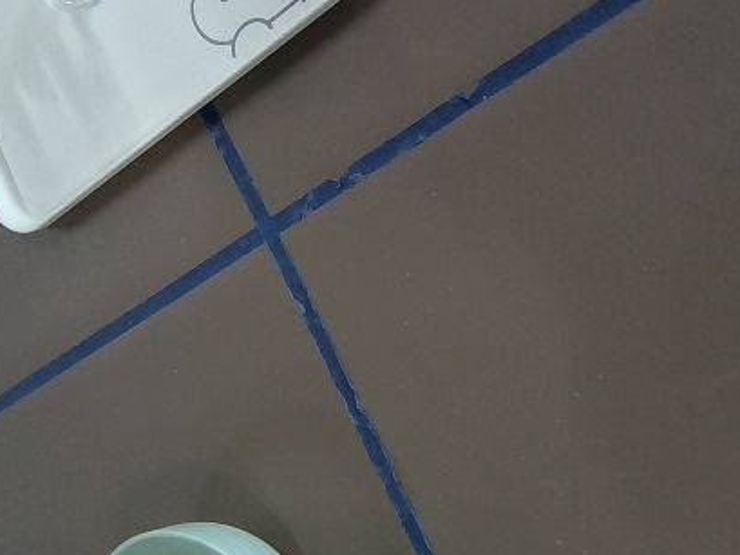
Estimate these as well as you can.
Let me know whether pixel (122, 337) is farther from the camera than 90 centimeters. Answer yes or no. No
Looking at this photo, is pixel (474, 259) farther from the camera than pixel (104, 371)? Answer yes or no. No
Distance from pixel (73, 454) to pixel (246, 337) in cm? 16.0 centimeters
